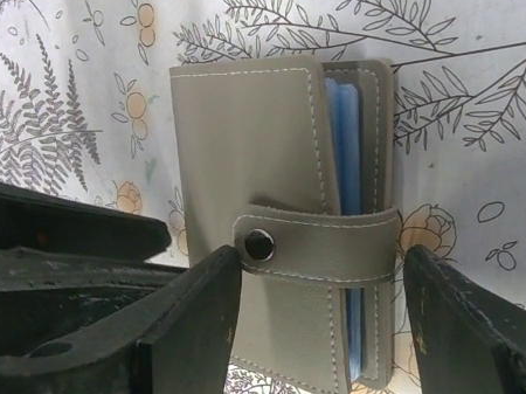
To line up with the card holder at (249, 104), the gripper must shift left.
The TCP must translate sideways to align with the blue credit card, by 0.006 m to the right.
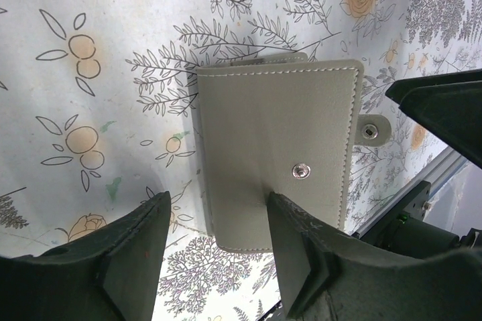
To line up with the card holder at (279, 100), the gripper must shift right.
